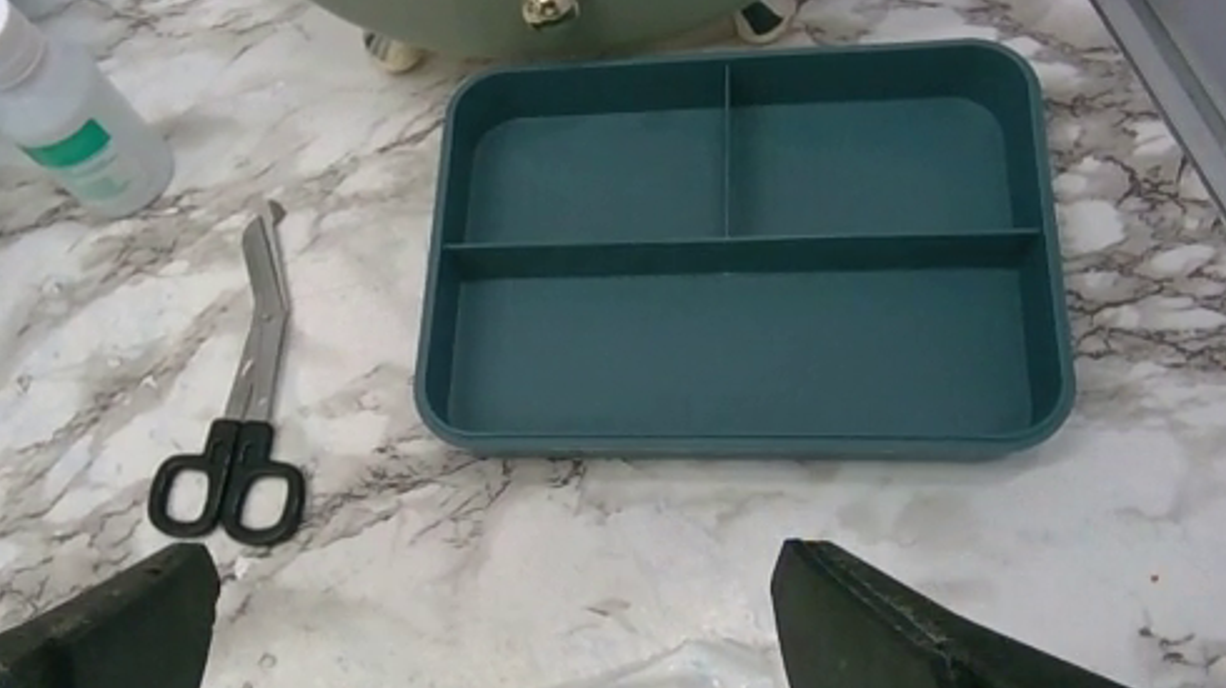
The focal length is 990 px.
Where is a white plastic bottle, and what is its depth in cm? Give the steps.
Position in the image: (51, 98)
Opposite edges: (13, 139), (90, 61)
Apparent size = √((90 - 13)² + (139 - 61)²) = 110 px
Physical size ≈ 4.2 cm
Depth = focal length × physical size / apparent size = 990 × 4.2 / 110 = 37.8 cm
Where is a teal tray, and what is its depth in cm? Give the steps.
Position in the image: (759, 253)
Opposite edges: (431, 251), (1057, 251)
Apparent size = 1057 - 431 = 626 px
Physical size ≈ 21.6 cm
Depth = focal length × physical size / apparent size = 990 × 21.6 / 626 = 34.2 cm
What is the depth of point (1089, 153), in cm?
36.1
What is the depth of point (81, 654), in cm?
10.5
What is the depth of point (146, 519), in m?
0.38
